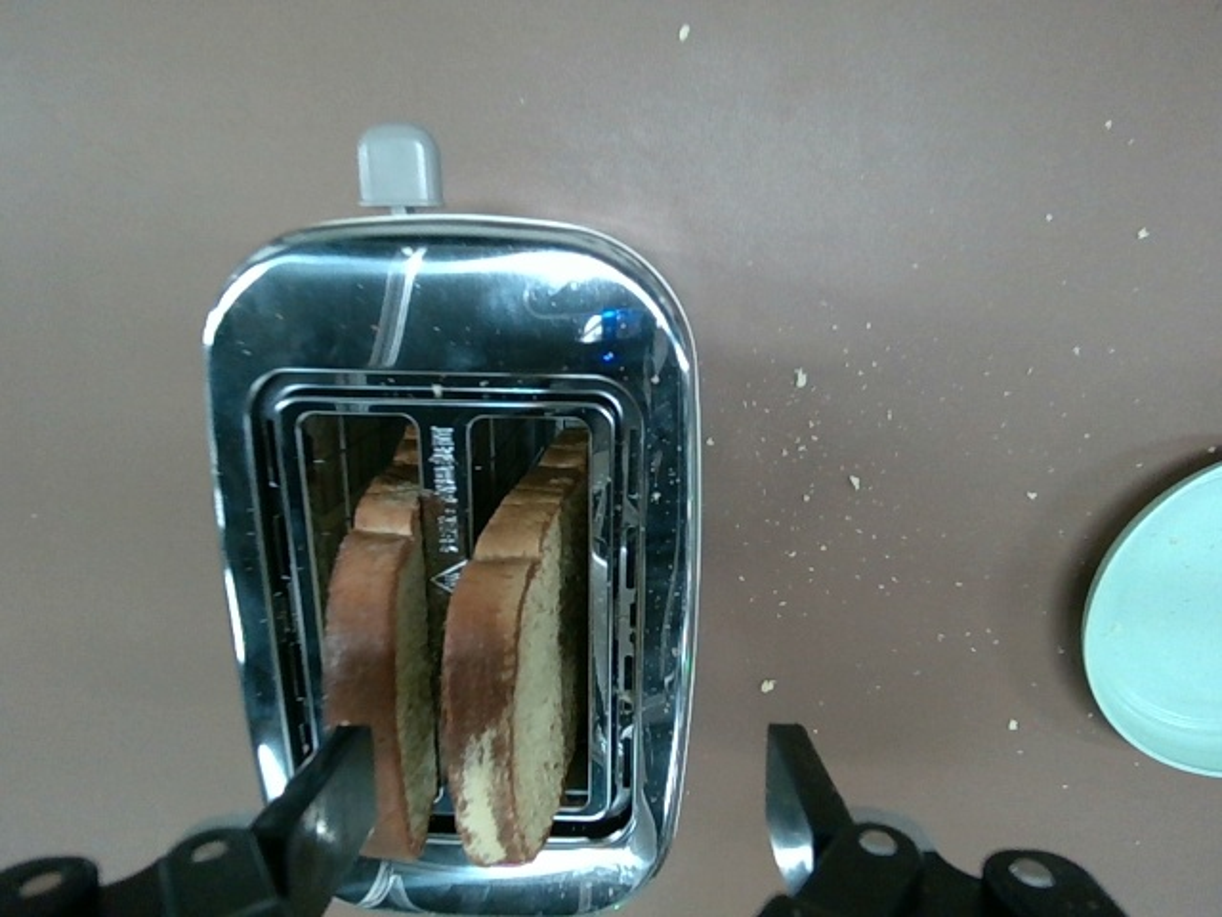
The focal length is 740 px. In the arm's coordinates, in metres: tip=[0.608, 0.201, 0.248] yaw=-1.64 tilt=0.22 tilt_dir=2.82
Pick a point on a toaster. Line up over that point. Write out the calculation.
Toaster: pixel (468, 339)
Where the gripper would land: (596, 599)
Error right in the picture ≈ -0.035 m
Error up in the picture ≈ 0.081 m
Picture right, in the arm's axes = (cos(yaw), sin(yaw)) = (cos(-1.64), sin(-1.64)) = (-0.069, -0.998)
Picture up, in the arm's axes = (-sin(yaw), cos(yaw)) = (0.998, -0.069)
Move = error right · picture right + error up · picture up = -0.035 · (-0.069, -0.998) + 0.081 · (0.998, -0.069) = (0.083, 0.029) m
Target = tip + move = (0.608, 0.201) + (0.083, 0.029) = (0.691, 0.230) m
Distance to move = √(0.083² + 0.029²) = 0.088 m
Already lined up (within 0.02 m)? 0.088 ≥ 0.02, so no
